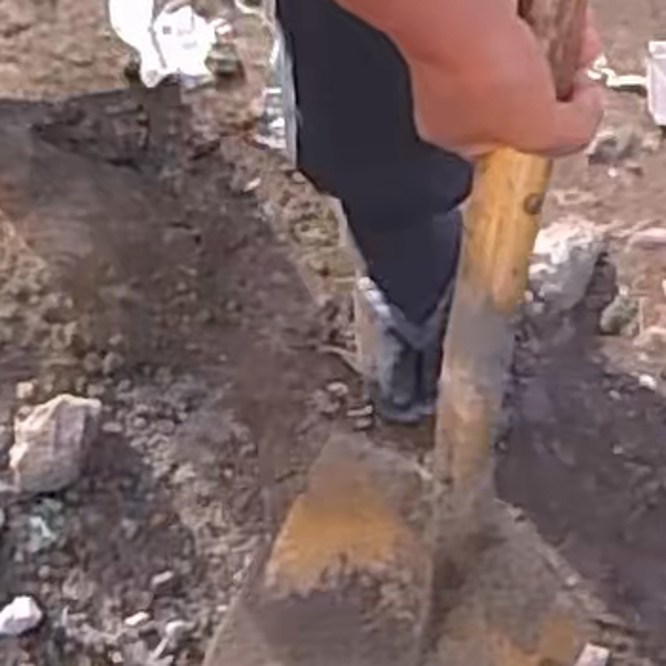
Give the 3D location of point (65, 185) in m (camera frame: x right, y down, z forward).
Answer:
(-0.209, -0.115, 0.999)

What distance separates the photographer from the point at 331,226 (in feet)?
3.26

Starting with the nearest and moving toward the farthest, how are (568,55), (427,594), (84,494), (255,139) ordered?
(568,55) → (427,594) → (84,494) → (255,139)

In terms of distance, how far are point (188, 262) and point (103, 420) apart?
0.15m

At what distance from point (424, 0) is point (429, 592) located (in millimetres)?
373

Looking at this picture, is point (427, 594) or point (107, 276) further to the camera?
point (107, 276)

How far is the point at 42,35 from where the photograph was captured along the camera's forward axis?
109.9cm

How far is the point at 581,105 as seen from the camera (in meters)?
0.53

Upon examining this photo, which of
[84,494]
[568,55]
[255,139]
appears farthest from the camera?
[255,139]

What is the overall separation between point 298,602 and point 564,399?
29.8cm

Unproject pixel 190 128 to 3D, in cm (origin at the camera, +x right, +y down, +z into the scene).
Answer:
(-11.6, -16.9, 104.1)

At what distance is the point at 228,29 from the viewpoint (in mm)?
1088

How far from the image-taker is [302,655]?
739 millimetres

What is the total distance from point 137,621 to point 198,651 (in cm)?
4.9

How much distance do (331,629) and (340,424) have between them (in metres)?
0.21

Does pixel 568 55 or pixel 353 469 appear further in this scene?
pixel 353 469

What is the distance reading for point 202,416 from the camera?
924 mm

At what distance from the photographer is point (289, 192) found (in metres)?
1.01

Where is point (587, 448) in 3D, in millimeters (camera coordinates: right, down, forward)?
(198, 90, 904)

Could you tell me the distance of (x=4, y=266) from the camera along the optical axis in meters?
0.94

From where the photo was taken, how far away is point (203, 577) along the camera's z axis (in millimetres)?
881

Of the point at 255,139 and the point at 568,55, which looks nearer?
the point at 568,55

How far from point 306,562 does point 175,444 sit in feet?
0.70
